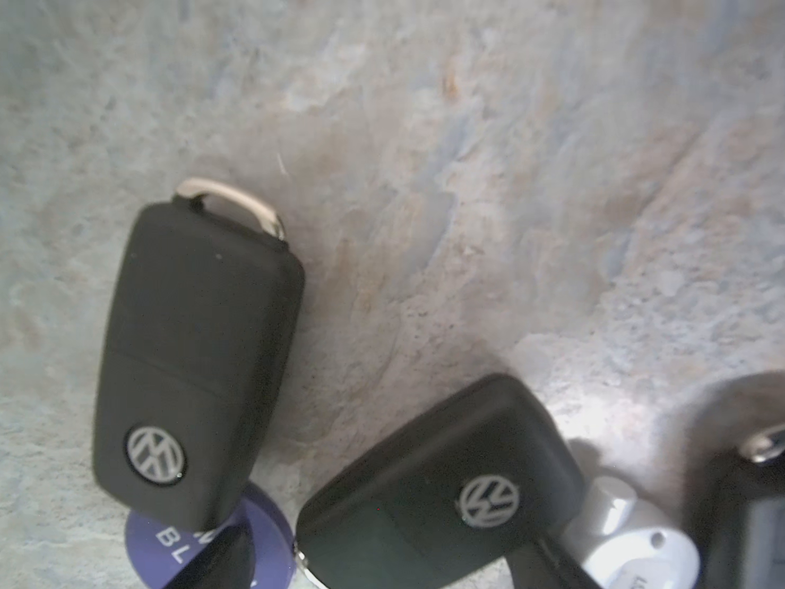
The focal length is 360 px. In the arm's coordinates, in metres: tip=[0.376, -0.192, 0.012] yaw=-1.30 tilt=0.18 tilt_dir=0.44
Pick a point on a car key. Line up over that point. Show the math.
Car key: pixel (440, 497)
Spot straight below the gripper: (385, 535)
Gap right in the image ~ 0.011 m
Gap up in the image ~ 0.026 m
Image right, in the arm's axes = (cos(yaw), sin(yaw)) = (cos(-1.30), sin(-1.30)) = (0.267, -0.964)
Image up, in the arm's axes = (-sin(yaw), cos(yaw)) = (0.964, 0.267)
Move = gap right * image right + gap up * image up = 0.011 * (0.267, -0.964) + 0.026 * (0.964, 0.267) = (0.028, -0.004) m
New position = tip + move = (0.376, -0.192) + (0.028, -0.004) = (0.404, -0.196) m
Distance to move = sqrt(0.028**2 + (-0.004)**2) = 0.028 m
Lined up before moving (within 0.02 m)? 0.028 >= 0.02, so no
